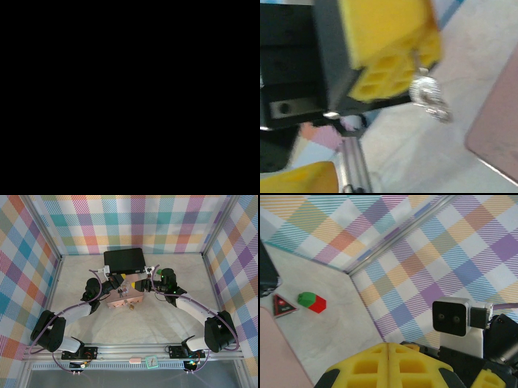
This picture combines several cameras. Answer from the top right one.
[request] In the wrist camera image, what side-to-side and up-down translation aligns the tool tip with the slim silver metal key located at 430,92 (inches)?
[reply] 0.0 inches to the left, 0.3 inches up
